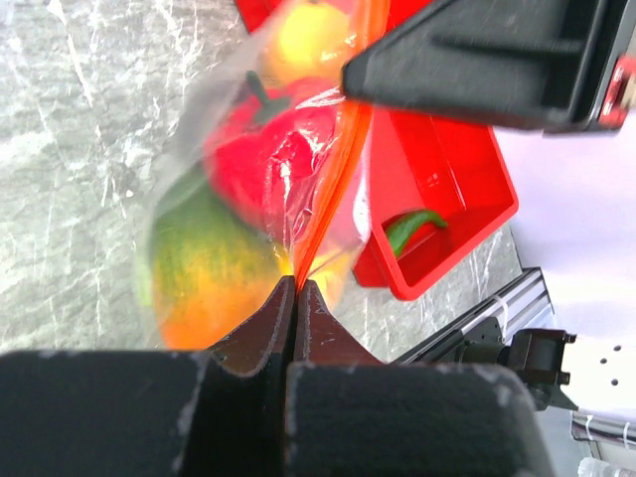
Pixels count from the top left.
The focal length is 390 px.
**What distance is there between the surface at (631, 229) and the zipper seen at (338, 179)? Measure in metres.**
Roughly 0.657 metres

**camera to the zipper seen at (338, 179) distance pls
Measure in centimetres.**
Roughly 15.0 centimetres

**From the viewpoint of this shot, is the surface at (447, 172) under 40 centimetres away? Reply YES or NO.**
NO

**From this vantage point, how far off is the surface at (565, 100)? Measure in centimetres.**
Roughly 12.7 centimetres

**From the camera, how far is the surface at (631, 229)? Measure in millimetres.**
Roughly 598 millimetres

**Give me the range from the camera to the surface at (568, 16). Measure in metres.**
Roughly 0.130 metres

